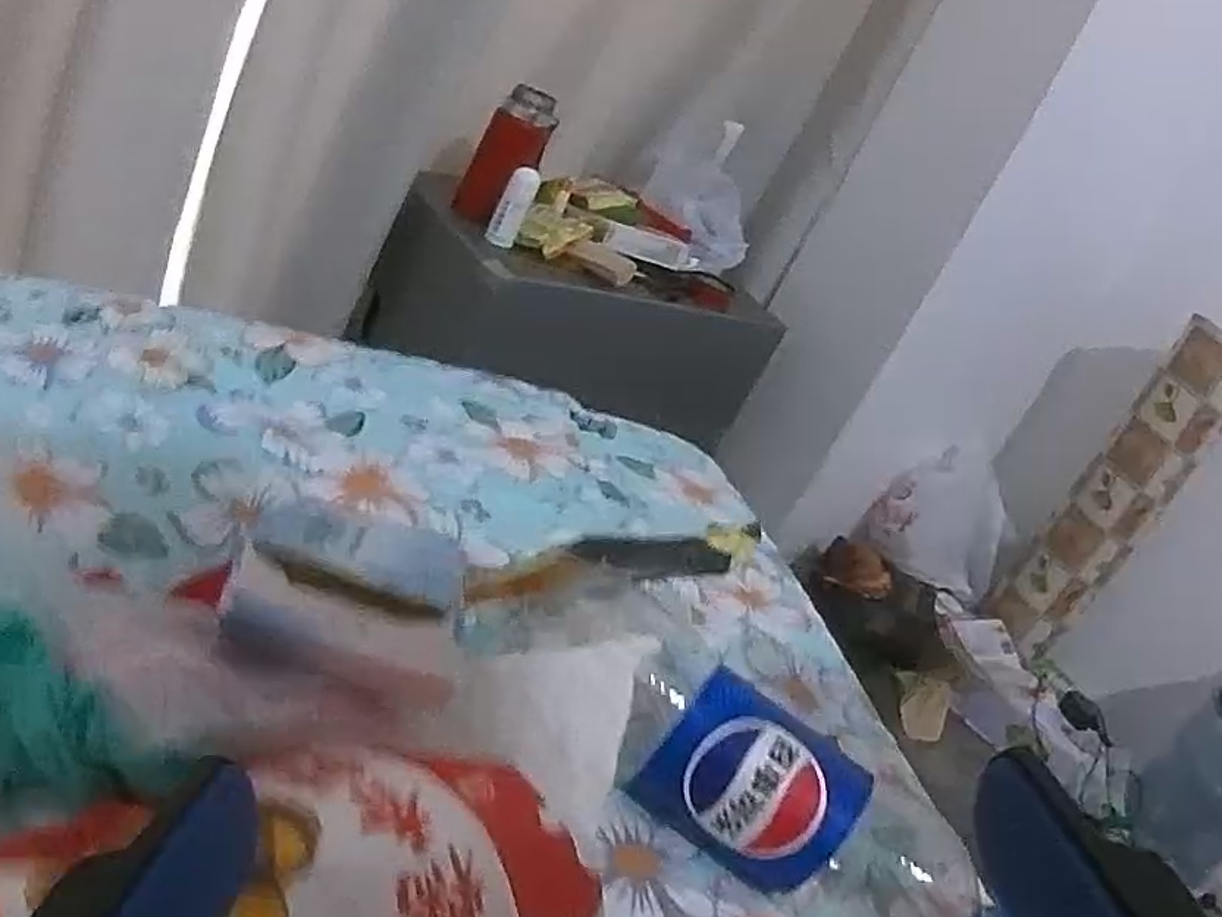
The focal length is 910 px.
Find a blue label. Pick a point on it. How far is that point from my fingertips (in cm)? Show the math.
Where the fingertips would meet: pixel (618, 751), depth ≈ 13.1 cm
Blue label: pixel (740, 776), depth ≈ 31.4 cm
Forward = object depth - fingertip depth = 31.4 - 13.1 = 18.3 cm
Right of the fingertips ≈ 4.4 cm
Down from the fingertips ≈ 5.9 cm
Distance = √(forward² + right² + down²) = √(18.3² + 4.4² + 5.9²) = 19.7 cm
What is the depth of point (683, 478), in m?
0.62
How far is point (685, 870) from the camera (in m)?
0.32
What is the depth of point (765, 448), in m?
1.57
